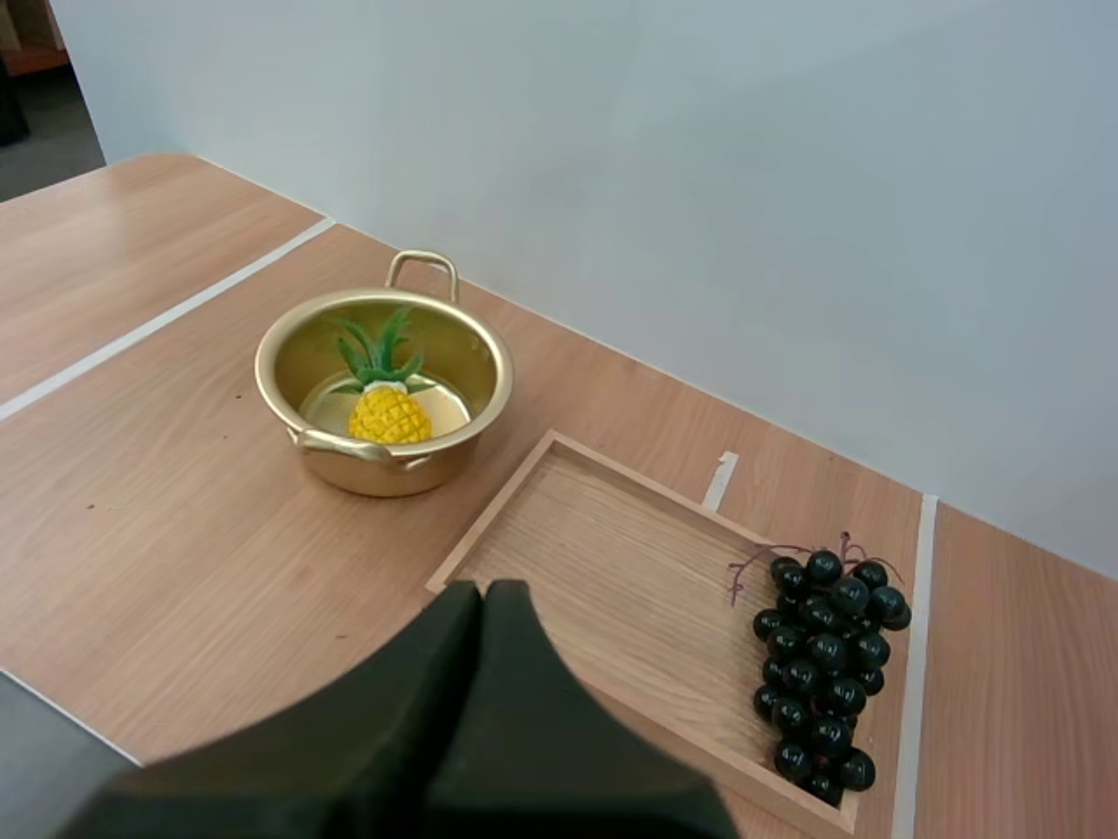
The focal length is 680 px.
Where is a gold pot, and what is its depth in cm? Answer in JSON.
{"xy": [467, 362], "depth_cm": 51.1}
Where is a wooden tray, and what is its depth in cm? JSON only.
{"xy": [622, 560], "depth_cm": 45.1}
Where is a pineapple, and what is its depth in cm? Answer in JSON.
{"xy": [386, 415], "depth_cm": 43.4}
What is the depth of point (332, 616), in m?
0.394
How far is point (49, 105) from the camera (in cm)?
207.2
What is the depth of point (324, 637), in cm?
38.5
